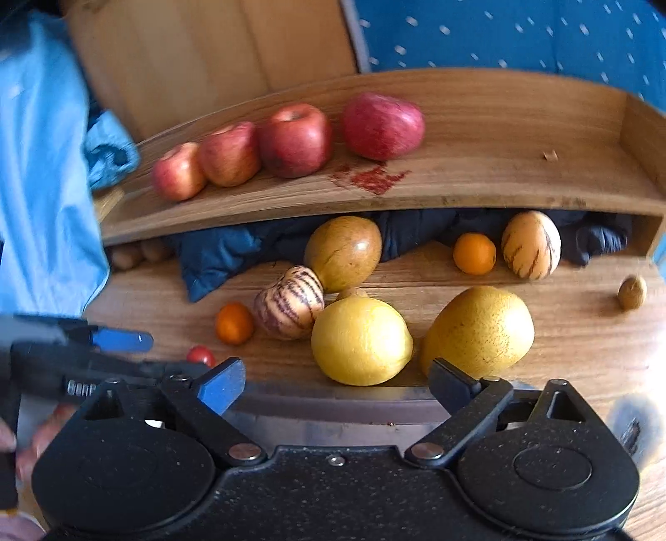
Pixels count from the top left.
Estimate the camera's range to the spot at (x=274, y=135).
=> 0.232 meters
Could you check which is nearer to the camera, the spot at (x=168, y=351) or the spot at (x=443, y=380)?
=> The spot at (x=443, y=380)
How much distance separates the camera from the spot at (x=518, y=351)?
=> 0.150 meters
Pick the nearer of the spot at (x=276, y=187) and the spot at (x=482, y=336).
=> The spot at (x=482, y=336)
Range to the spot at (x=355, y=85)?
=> 0.242 meters
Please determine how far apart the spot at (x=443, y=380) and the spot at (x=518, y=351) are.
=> 0.068 meters
